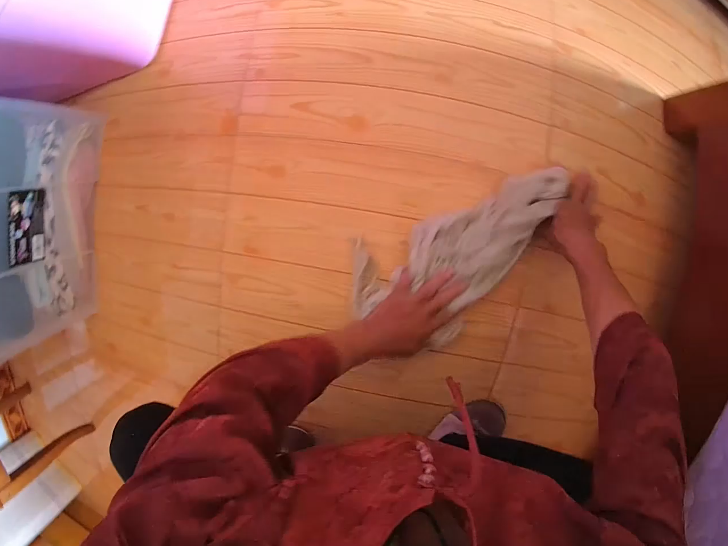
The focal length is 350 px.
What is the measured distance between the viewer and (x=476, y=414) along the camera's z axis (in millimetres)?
538

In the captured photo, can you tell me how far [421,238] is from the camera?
50.0cm

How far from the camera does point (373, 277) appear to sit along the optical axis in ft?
1.782

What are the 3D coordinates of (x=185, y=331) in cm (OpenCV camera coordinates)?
(-36.0, 11.5, 63.8)

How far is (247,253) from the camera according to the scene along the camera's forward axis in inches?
22.59

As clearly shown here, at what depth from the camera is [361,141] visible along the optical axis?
1.673ft

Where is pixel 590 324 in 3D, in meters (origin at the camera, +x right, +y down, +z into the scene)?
(0.265, 0.055, 0.342)

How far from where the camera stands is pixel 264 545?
0.523 feet

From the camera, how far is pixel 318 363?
0.382 metres

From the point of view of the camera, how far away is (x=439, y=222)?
1.623 ft

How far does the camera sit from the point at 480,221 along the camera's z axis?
1.580ft

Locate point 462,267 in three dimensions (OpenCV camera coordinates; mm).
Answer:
(142, -9, 491)
